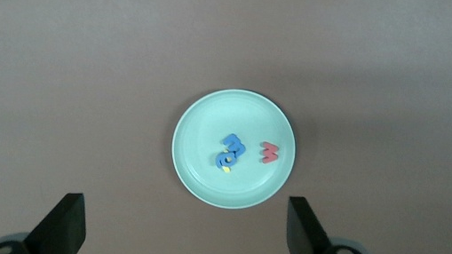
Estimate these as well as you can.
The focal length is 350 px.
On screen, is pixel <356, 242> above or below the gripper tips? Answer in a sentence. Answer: In the picture, pixel <356, 242> is below the gripper tips.
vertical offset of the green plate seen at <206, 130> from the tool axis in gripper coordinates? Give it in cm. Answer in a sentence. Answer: The TCP, moving up or down in the gripper's frame to center on the green plate seen at <206, 130>, needs to go 5.1cm down.
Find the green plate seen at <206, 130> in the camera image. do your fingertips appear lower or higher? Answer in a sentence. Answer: The fingertips are lower in the camera image.
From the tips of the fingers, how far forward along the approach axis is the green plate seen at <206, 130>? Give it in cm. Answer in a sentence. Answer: The fingertips would draw even with the green plate seen at <206, 130> after a forward move of 41.0cm.
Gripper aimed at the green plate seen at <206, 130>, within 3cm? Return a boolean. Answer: False
